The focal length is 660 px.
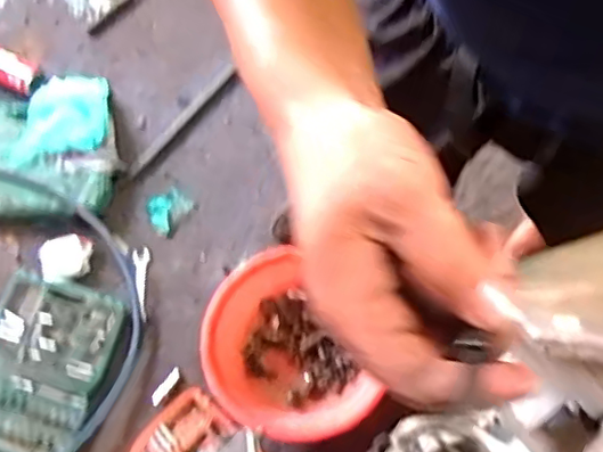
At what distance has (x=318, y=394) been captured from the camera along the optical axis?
4.399 ft

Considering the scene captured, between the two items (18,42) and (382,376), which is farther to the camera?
(18,42)

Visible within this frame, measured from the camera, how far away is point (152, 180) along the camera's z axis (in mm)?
1550

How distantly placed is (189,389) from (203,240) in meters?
0.326

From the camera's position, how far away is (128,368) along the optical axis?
143.4 cm

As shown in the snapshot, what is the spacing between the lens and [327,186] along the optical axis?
268 mm

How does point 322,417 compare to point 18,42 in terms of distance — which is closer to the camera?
point 322,417

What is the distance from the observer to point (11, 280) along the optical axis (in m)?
1.509

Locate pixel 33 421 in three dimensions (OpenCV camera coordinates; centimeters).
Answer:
(-52.4, 39.6, 140.3)

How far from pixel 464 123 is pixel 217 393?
0.886 metres

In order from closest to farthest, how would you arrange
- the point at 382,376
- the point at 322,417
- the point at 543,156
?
the point at 382,376, the point at 543,156, the point at 322,417

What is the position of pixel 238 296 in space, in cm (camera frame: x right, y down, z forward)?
(-11.9, 14.3, 135.1)

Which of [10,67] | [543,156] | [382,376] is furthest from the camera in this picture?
[10,67]

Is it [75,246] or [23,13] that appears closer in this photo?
[75,246]

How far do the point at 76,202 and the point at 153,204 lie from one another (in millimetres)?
155

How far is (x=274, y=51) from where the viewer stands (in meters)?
0.319

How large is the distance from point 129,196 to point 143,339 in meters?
0.317

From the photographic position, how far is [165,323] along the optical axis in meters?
1.464

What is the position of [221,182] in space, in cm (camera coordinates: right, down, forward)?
(-16.9, -9.2, 154.9)

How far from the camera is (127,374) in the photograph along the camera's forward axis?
1431 mm

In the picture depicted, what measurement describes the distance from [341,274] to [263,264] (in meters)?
1.117

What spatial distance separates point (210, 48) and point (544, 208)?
125.3 cm

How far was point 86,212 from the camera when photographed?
1530mm
